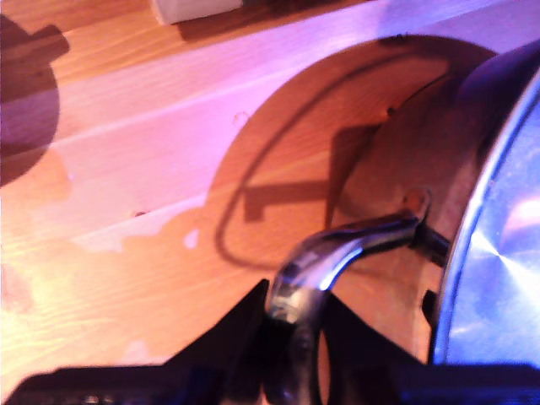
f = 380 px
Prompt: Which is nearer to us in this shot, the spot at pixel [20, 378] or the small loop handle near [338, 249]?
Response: the small loop handle near [338, 249]

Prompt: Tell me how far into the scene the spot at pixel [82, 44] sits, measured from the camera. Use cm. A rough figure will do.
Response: 18 cm

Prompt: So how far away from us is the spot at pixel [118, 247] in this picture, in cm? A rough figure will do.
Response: 19 cm

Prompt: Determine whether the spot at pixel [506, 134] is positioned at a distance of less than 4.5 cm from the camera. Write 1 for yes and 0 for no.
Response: 0

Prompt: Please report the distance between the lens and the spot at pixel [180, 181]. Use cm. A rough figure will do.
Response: 19 cm

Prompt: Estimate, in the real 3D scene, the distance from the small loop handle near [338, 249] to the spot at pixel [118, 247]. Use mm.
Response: 135 mm

